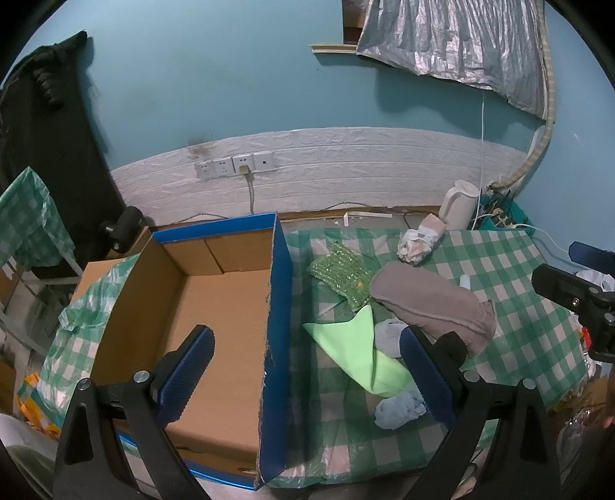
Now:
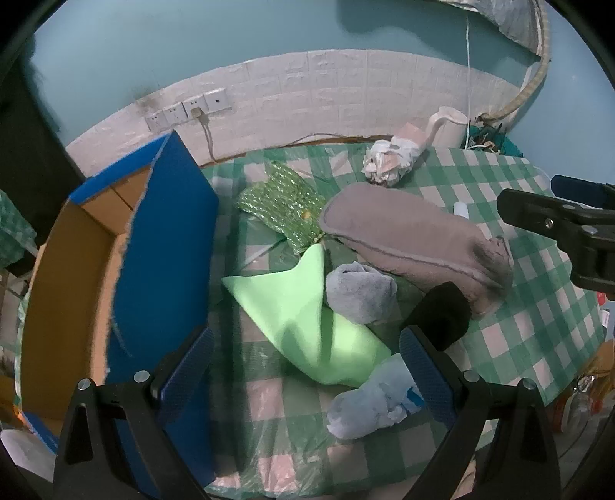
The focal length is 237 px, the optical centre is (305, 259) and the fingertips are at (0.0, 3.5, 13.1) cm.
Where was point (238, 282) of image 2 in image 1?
[315, 327]
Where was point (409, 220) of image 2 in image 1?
[429, 291]
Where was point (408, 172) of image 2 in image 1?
[428, 253]
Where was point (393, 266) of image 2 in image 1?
[417, 321]
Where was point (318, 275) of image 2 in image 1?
[370, 326]
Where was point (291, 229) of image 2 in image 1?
[350, 293]
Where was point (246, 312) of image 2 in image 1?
[322, 347]
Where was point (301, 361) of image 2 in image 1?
[360, 380]
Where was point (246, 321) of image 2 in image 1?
[321, 354]
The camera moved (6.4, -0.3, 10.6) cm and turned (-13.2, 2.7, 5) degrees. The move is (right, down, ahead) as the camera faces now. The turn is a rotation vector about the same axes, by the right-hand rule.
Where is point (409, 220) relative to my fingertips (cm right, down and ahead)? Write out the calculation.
In image 1: (429, 291)
Lens distortion: too large to triangulate
Depth by eye ≈ 21.2 cm
Right of the camera ≈ 10.1 cm
Down from the camera ≈ -3.8 cm
Offset = (right, down, depth) - fingertips = (10.1, -3.8, 21.2) - (0.0, 3.5, 13.1) = (10.1, -7.3, 8.1) cm
Between the fingers? no
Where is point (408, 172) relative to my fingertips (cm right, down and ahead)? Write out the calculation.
In image 1: (428, 253)
Lens distortion: too large to triangulate
Depth by eye ≈ 27.1 cm
Right of the camera ≈ 13.2 cm
Down from the camera ≈ -11.3 cm
Offset = (right, down, depth) - fingertips = (13.2, -11.3, 27.1) - (0.0, 3.5, 13.1) = (13.2, -14.8, 14.0) cm
Between the fingers? no
